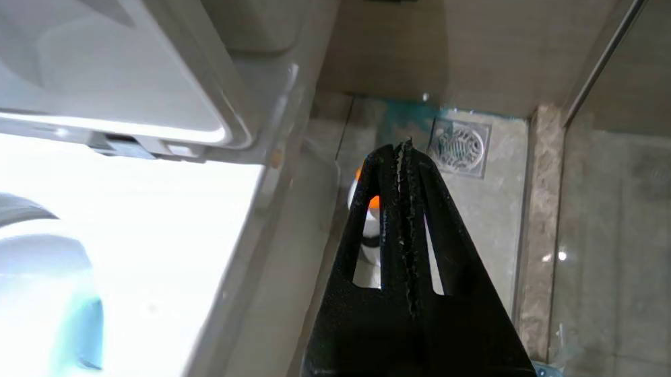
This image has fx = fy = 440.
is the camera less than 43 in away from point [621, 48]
Yes.
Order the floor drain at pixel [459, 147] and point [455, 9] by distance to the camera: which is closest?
Point [455, 9].
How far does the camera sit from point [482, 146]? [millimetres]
739 mm.
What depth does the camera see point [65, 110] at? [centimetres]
31.0 cm.
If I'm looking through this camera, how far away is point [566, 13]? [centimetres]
50.3 cm.
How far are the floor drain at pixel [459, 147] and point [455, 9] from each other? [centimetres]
25.9 cm.
